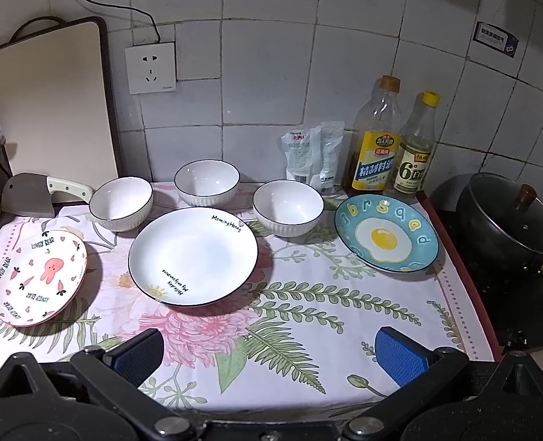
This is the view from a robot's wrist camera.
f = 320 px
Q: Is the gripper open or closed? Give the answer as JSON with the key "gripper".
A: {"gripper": "open"}
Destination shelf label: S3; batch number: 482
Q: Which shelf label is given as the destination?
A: The destination shelf label is S3.
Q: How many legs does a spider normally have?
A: A spider normally has eight legs.
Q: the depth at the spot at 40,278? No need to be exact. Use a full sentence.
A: The photo places the spot at 40,278 at a depth of 46 cm.
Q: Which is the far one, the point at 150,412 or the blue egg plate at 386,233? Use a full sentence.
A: Comparing the blue egg plate at 386,233 and the point at 150,412, the more distant object is the blue egg plate at 386,233.
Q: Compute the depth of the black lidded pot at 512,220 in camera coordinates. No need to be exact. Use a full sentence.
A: The camera sees the black lidded pot at 512,220 at a depth of 52 cm.
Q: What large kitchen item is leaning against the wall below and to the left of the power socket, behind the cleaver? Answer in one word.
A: Board
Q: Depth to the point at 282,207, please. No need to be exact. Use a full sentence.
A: The point at 282,207 is at a depth of 60 cm.
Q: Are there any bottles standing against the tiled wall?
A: Yes, there are.
